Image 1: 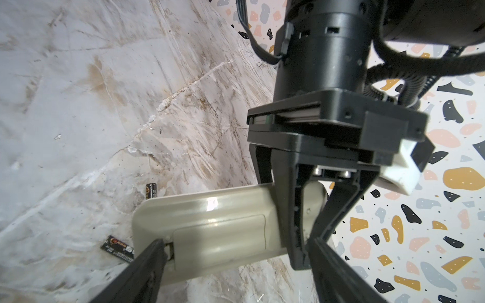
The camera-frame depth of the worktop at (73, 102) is 159 mm.
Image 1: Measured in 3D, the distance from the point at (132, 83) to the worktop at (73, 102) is 66 mm.
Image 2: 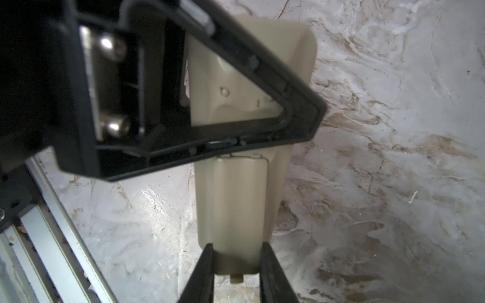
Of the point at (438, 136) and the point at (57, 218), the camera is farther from the point at (438, 136).
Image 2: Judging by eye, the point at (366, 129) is 226 mm from the camera.
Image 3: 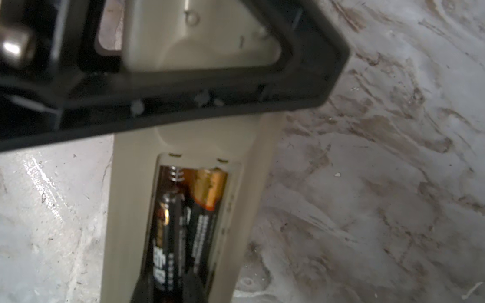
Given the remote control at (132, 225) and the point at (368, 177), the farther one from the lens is the point at (368, 177).
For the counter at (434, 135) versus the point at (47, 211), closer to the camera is the point at (47, 211).
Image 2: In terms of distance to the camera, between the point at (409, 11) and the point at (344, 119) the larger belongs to the point at (409, 11).
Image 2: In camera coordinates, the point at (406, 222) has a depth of 206 mm.
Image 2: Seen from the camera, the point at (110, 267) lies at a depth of 189 mm.
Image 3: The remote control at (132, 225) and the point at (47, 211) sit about 131 mm from each other.
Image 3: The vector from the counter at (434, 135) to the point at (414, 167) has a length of 27 mm.
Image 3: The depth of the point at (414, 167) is 242 mm.
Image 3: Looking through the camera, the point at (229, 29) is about 67 mm away.
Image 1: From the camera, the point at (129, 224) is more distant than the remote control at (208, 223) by 59 mm.
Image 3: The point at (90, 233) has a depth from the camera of 181 mm.
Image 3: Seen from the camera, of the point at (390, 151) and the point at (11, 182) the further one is the point at (390, 151).
